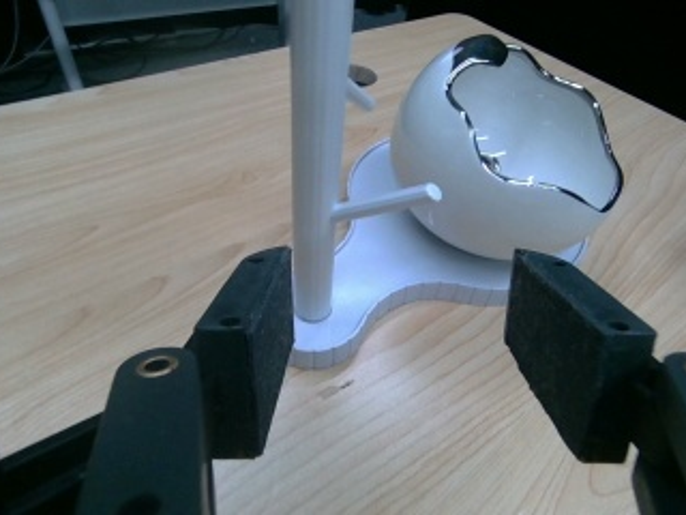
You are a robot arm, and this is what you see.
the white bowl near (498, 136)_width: 0.12 m
